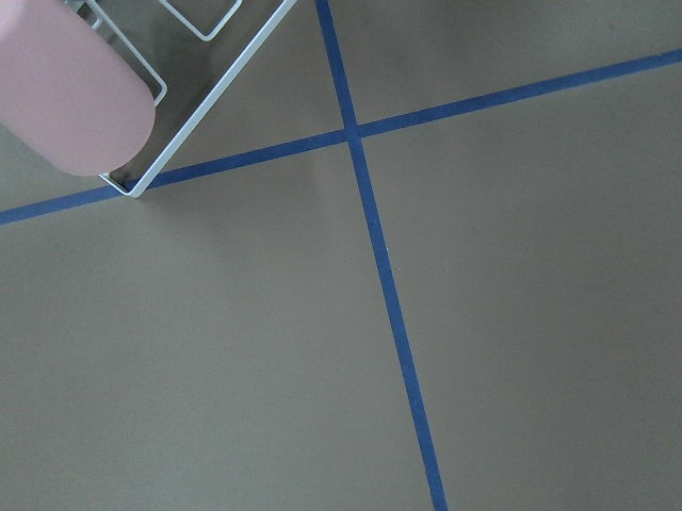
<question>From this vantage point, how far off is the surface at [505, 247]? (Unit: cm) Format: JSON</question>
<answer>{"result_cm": 36.9}</answer>
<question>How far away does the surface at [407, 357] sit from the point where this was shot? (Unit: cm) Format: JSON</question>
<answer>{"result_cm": 37.0}</answer>
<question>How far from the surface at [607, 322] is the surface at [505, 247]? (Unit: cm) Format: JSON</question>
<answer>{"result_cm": 9.3}</answer>
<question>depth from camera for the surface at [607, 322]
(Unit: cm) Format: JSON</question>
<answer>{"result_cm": 36.6}</answer>
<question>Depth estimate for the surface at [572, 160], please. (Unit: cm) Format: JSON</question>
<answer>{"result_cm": 36.8}</answer>
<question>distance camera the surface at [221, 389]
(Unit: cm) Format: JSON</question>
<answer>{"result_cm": 37.4}</answer>
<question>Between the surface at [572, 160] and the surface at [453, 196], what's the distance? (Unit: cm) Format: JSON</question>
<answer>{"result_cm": 9.2}</answer>
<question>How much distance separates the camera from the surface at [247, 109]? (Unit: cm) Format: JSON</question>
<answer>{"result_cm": 37.5}</answer>
